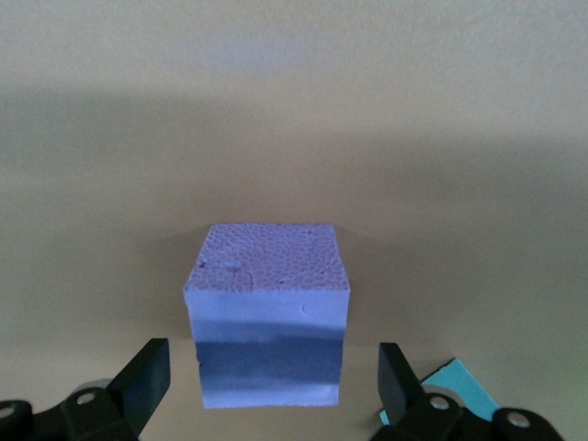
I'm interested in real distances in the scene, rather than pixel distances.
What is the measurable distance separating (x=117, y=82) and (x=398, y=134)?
0.406ft

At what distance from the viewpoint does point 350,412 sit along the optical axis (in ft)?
0.793

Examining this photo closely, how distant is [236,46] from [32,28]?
0.262ft

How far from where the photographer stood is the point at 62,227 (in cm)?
17.7

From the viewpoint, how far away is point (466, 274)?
0.195 m

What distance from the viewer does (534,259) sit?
0.193m

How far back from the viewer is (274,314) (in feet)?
0.429

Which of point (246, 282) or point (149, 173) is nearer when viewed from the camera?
point (246, 282)

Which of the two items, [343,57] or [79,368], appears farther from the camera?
[79,368]

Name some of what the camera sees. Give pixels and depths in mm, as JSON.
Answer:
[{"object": "teal block", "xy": [457, 381], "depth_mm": 223}, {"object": "purple block", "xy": [267, 315], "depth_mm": 131}]

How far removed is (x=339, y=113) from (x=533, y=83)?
0.278ft

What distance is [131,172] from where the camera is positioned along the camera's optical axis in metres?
0.165

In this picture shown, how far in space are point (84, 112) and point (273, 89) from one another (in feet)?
0.272

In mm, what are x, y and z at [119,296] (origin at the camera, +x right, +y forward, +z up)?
(-98, 195, -40)

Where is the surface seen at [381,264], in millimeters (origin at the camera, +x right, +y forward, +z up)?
(45, 191, -21)

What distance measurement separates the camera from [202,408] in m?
0.236

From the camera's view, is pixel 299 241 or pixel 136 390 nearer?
pixel 136 390

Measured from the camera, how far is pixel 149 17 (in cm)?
13.9
